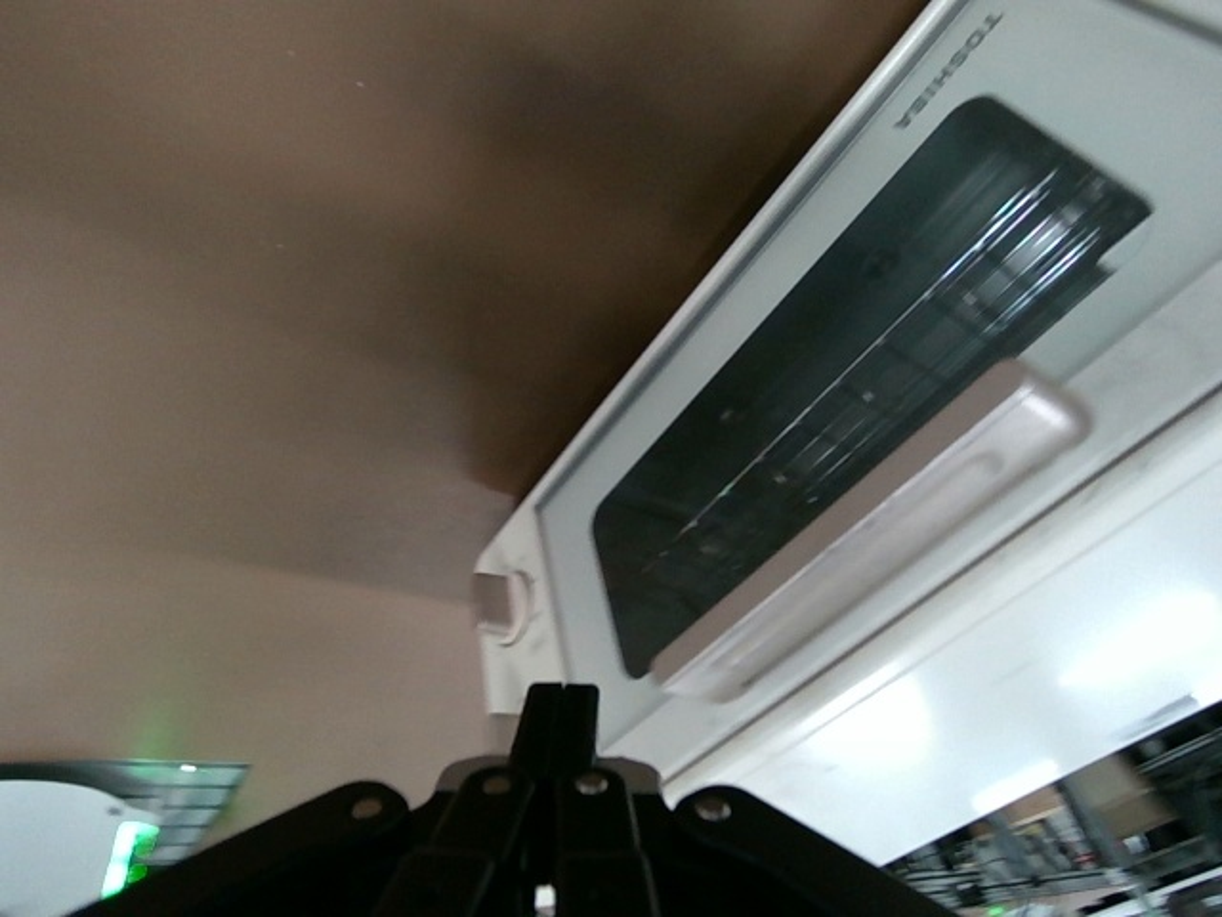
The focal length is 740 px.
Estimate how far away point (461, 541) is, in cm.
44.4
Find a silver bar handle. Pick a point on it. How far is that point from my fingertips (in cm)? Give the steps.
Where the fingertips would meet: at (573, 712), depth ≈ 15.5 cm
Silver bar handle: at (877, 524), depth ≈ 17.9 cm
Ahead = object depth - fingertip depth = 17.9 - 15.5 = 2.4 cm
Right of the fingertips ≈ 7.3 cm
Down from the fingertips ≈ -3.8 cm
Total distance = sqrt(ahead^2 + right^2 + down^2) = sqrt(2.4^2 + 7.3^2 + (-3.8)^2) = 8.6 cm
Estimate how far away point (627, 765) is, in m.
0.120
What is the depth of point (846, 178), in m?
0.268
